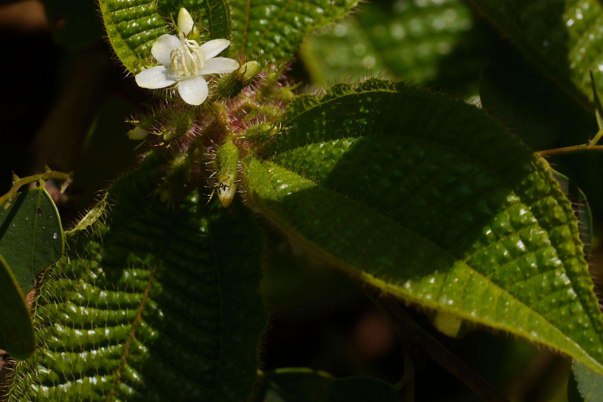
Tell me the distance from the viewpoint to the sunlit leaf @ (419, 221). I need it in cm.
15.2 centimetres
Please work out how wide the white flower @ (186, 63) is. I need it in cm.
1.5 centimetres
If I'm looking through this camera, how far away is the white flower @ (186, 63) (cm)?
15.8 centimetres
